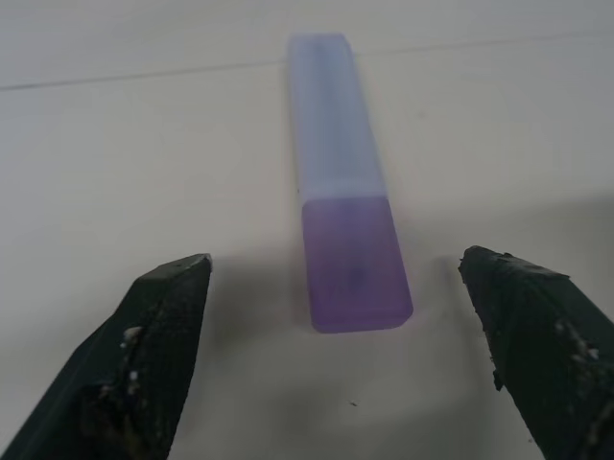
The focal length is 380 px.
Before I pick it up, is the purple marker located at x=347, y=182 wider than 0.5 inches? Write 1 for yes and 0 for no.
1

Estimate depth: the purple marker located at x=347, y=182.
Depth: 0.119 metres.

